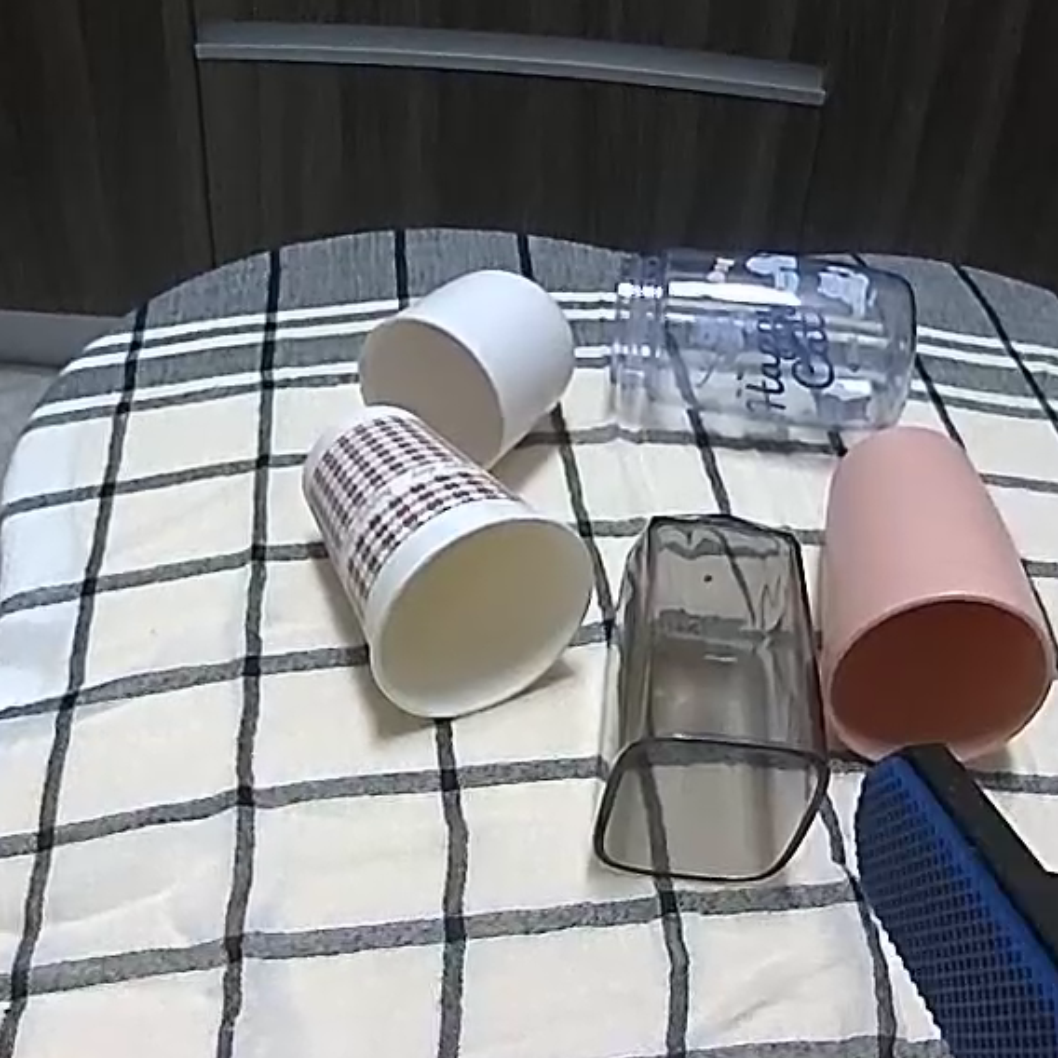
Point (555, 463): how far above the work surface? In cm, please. 0.0 cm.
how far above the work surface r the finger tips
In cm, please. 18.3 cm.
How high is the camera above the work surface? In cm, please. 29.1 cm.
